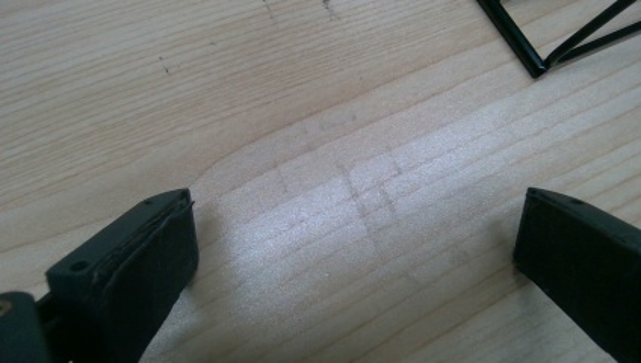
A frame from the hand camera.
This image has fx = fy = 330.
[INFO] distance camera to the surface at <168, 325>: 9.5 centimeters
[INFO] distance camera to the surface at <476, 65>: 11.7 centimeters
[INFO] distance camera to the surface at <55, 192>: 10.7 centimeters
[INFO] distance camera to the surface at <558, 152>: 10.8 centimeters
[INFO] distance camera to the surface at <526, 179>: 10.5 centimeters
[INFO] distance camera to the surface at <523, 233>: 8.3 centimeters
